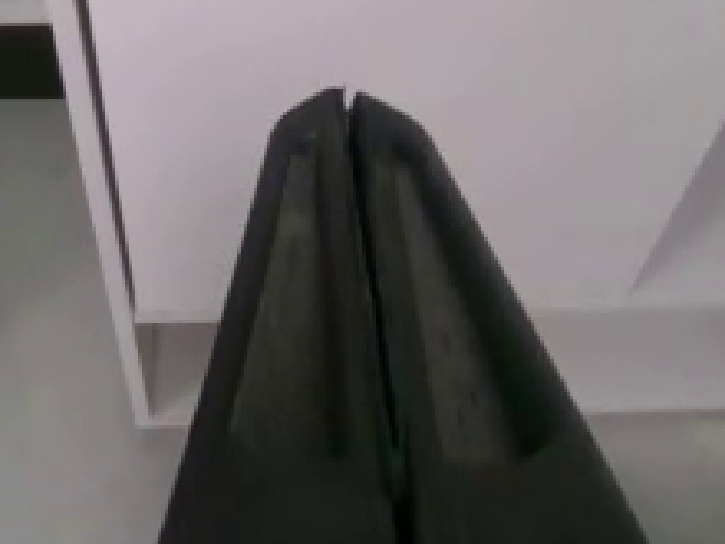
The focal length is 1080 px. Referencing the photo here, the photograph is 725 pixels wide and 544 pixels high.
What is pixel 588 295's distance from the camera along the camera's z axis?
1.762 ft

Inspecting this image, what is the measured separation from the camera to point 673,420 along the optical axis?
2.179ft

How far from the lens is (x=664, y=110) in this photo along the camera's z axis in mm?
425

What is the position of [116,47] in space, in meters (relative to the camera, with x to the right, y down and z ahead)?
(-0.086, -0.078, 0.366)

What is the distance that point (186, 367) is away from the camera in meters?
0.63

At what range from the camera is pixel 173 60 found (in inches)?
14.77

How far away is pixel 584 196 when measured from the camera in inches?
18.41

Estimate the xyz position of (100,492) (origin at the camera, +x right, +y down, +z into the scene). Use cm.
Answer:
(-14.8, 12.4, 60.6)

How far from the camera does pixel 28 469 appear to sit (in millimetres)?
608

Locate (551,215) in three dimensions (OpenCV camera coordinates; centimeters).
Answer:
(8.1, -2.5, 47.8)

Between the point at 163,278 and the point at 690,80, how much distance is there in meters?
0.24

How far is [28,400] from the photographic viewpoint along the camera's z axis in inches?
24.80

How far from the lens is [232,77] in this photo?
38.5 cm
